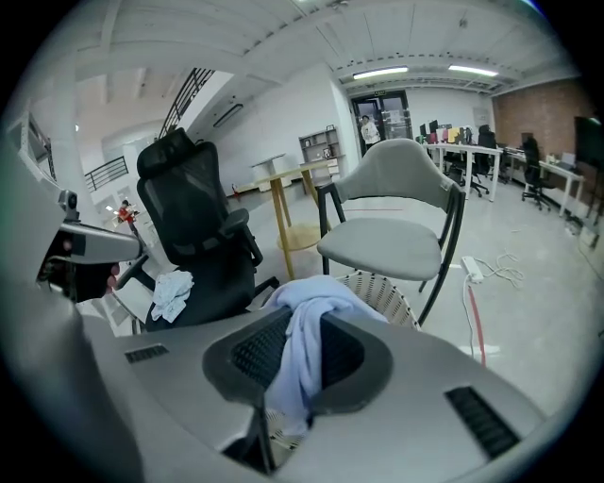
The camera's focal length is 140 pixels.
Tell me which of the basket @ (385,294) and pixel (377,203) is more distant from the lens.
pixel (377,203)
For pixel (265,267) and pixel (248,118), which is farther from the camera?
pixel (248,118)
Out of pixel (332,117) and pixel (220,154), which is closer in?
pixel (332,117)
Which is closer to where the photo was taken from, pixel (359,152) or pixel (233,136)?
pixel (233,136)
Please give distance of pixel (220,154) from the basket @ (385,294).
532cm
